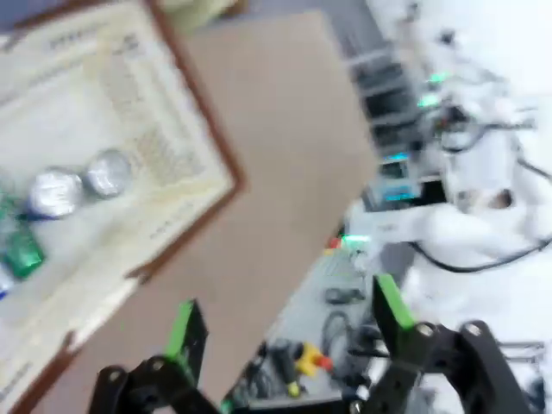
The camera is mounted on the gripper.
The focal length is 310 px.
what depth is pixel (x=102, y=306) at 0.217 m.
Find the distance between pixel (x=272, y=181) and the camera. 0.669 m.
Please report the distance between the lens and pixel (x=71, y=112). 0.361 m.
Does pixel (x=407, y=49) lie farther from the camera than pixel (x=518, y=82)? No.
